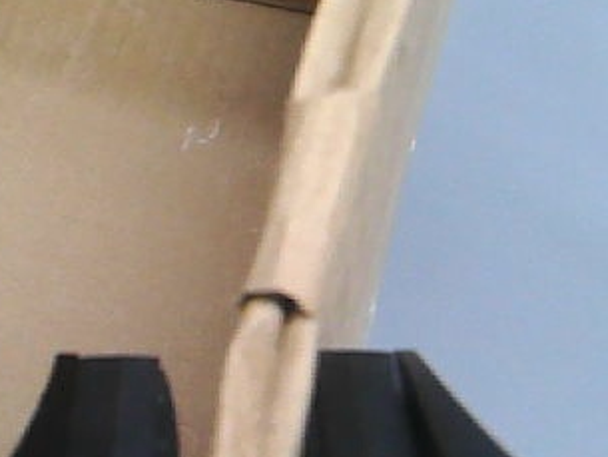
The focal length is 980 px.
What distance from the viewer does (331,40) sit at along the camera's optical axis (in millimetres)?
102

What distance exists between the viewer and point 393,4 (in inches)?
4.04

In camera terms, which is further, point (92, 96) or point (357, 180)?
point (92, 96)

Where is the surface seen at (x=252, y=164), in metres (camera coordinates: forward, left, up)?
(0.320, 0.017, 0.021)

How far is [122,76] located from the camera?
33.3 centimetres

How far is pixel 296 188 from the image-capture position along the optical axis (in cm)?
9.7

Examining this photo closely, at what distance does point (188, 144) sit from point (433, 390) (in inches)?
9.07

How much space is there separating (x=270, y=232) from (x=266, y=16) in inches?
9.83

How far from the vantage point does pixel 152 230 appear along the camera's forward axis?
0.308m

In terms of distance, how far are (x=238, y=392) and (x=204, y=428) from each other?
0.209 metres

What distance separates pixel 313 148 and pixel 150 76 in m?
0.245

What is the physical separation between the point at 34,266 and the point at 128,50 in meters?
0.084

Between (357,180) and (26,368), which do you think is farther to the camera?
(26,368)

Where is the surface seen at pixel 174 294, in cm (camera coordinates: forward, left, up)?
(29.9, 3.9, -2.0)

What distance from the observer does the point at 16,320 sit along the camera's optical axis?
294 mm

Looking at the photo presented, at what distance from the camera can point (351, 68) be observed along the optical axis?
10.0 centimetres

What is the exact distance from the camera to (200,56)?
0.333 m

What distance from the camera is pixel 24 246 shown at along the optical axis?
305mm

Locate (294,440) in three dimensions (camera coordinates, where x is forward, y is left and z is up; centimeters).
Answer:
(9.1, 0.1, -1.9)

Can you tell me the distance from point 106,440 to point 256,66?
0.250 m
